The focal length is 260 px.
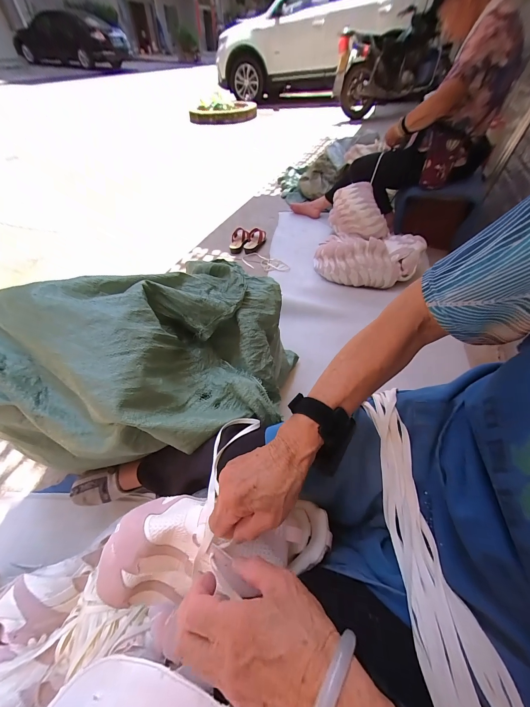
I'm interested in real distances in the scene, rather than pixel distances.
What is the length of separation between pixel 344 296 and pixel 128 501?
1.092 m

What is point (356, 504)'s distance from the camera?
0.330 metres

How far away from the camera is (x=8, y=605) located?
421 millimetres

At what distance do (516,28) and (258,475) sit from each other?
1739 mm

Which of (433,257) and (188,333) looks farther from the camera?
(433,257)

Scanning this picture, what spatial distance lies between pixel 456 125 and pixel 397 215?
1.248 ft

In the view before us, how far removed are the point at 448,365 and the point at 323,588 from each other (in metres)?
0.406

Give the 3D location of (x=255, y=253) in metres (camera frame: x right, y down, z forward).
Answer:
(-0.051, -0.560, 1.459)

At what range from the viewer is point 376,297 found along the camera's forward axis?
1.165 m

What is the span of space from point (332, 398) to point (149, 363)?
12.15 inches

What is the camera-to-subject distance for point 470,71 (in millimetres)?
991

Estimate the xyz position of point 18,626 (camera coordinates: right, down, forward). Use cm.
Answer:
(-38.4, 42.5, 40.6)

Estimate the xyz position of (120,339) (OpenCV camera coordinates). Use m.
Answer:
(-0.229, -0.022, 0.412)

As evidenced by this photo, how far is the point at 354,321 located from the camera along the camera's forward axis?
1.073 m

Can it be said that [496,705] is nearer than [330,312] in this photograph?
Yes

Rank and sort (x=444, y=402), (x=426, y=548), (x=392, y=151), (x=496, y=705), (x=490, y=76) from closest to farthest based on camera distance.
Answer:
(x=496, y=705) → (x=426, y=548) → (x=444, y=402) → (x=490, y=76) → (x=392, y=151)

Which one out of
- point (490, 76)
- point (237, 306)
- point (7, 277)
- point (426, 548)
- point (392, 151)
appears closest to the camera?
point (426, 548)

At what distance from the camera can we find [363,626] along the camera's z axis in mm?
246

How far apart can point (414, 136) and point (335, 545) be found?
5.467ft

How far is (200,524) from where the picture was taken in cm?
28.2

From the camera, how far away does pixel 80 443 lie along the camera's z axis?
41.7 centimetres

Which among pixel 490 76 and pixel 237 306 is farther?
pixel 490 76

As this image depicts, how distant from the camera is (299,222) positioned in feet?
5.855
